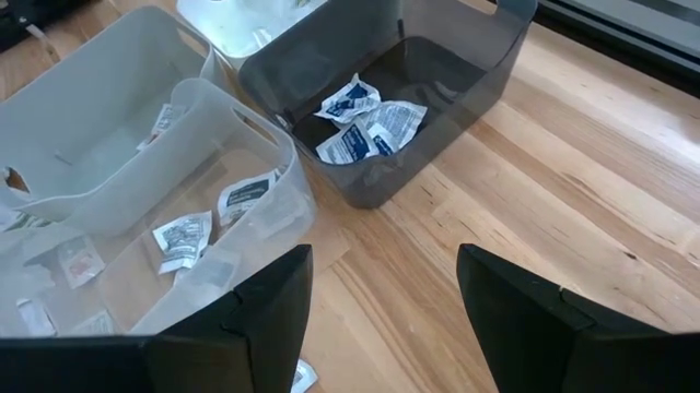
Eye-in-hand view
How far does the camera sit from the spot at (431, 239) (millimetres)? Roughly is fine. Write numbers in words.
Two hundred sixty-six millimetres
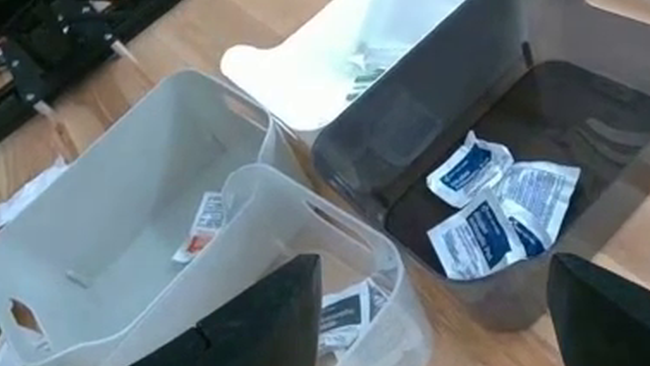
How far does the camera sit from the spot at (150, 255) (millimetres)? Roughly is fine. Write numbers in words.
Four hundred forty-three millimetres
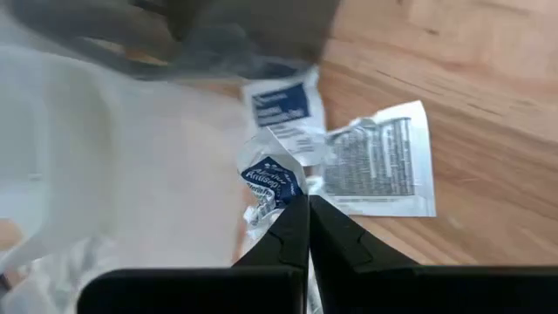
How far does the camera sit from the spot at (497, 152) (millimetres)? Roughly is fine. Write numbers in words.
One hundred seven millimetres
